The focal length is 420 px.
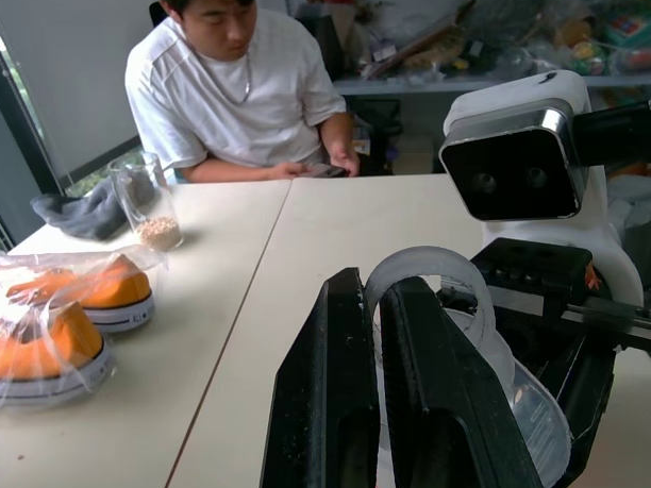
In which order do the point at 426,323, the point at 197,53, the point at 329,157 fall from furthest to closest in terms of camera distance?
1. the point at 329,157
2. the point at 197,53
3. the point at 426,323

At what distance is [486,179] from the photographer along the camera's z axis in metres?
0.141

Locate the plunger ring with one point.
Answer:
[434, 281]

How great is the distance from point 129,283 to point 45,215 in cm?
31.1

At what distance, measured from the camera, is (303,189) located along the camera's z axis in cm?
68.9

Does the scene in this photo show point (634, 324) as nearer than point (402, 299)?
No

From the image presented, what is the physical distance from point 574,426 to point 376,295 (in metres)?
0.078

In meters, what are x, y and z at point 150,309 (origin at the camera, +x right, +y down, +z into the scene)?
(-0.178, 0.068, 0.426)

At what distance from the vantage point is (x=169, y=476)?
0.293 metres

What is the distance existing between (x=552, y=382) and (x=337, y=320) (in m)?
0.084

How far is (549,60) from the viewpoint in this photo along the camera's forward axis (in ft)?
4.379

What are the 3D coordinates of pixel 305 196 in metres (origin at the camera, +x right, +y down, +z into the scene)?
(-0.031, -0.076, 0.666)

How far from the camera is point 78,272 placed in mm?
386

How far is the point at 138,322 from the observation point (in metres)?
0.413

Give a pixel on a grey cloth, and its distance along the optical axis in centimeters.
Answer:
[88, 211], 60.9 centimeters

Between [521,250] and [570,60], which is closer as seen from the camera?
[521,250]

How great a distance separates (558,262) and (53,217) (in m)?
0.662

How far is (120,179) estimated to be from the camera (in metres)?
0.497

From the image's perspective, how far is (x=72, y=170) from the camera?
930 millimetres
